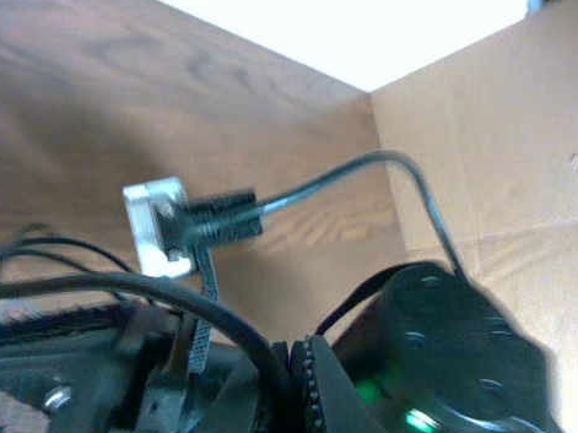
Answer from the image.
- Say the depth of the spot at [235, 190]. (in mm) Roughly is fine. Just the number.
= 549
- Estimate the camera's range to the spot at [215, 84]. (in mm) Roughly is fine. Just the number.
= 564
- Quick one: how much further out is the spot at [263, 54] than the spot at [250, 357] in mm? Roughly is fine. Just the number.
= 594
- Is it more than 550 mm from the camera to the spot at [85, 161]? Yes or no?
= No.
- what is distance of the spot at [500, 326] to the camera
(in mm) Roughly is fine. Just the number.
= 134
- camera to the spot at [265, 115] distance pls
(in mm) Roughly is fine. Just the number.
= 639
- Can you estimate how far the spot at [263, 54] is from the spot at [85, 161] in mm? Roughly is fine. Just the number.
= 389
